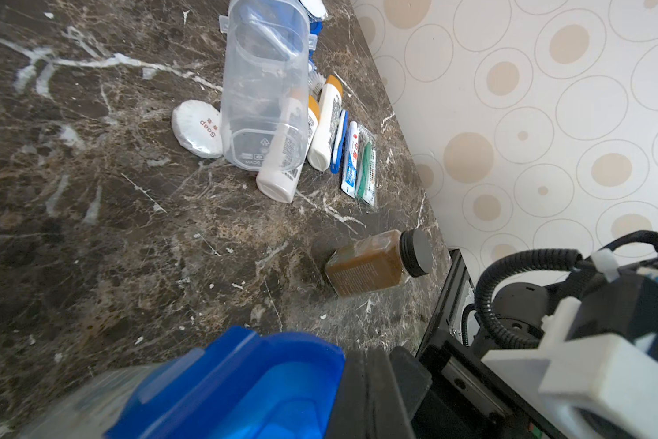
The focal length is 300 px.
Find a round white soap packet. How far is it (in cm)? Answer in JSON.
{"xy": [196, 118], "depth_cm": 23.6}
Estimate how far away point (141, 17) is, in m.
0.235
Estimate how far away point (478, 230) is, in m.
0.679
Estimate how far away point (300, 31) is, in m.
0.280
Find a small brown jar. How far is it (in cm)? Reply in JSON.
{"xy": [378, 262], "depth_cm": 28.5}
